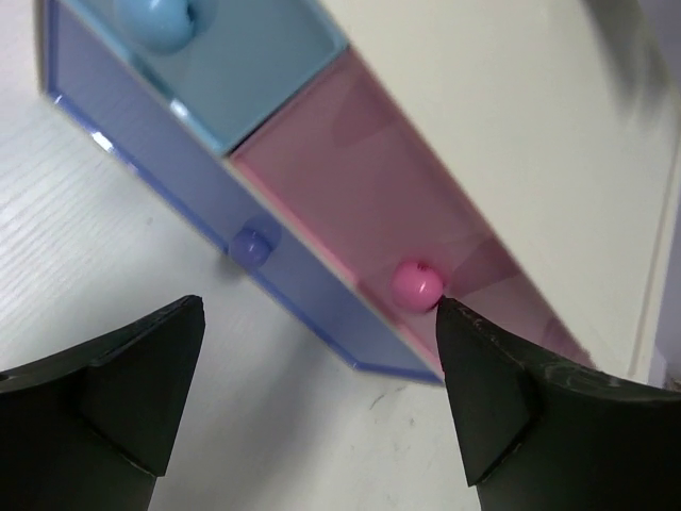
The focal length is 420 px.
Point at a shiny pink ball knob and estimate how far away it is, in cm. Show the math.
Position in the image: (417, 286)
Opposite edges: (393, 275), (439, 298)
Size in pixels = sqrt((439 - 393)**2 + (298 - 275)**2) = 51 px
Physical size ~ 1.7 cm
Depth = focal length * physical size / size in pixels = 420 * 1.7 / 51 = 14.0 cm
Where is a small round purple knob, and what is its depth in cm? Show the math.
Position in the image: (249, 247)
Opposite edges: (234, 238), (265, 261)
Size in pixels = sqrt((265 - 234)**2 + (261 - 238)**2) = 39 px
Physical size ~ 1.7 cm
Depth = focal length * physical size / size in pixels = 420 * 1.7 / 39 = 18.3 cm
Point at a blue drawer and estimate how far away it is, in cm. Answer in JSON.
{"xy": [251, 52], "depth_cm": 10.1}
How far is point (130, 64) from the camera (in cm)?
12.7
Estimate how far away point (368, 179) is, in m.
0.118
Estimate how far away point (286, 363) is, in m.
0.242
